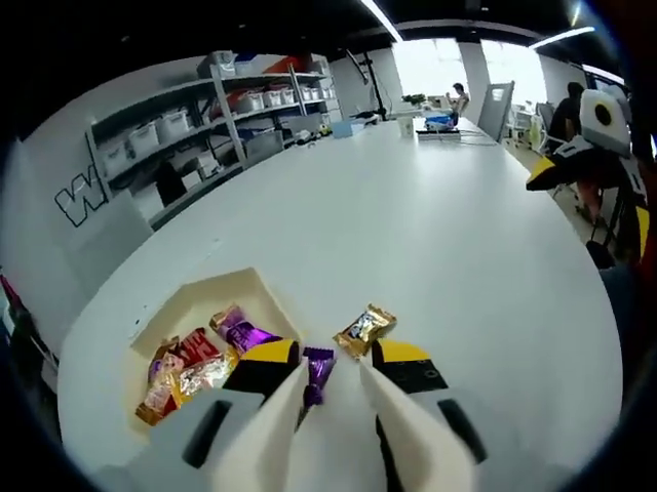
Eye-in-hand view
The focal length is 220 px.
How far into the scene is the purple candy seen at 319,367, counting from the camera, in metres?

0.129 m

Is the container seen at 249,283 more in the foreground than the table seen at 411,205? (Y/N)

Y

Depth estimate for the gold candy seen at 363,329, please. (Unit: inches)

5.9 in

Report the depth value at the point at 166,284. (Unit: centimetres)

30.3 cm

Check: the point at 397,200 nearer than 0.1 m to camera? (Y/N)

N

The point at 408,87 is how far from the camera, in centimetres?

391.8 cm

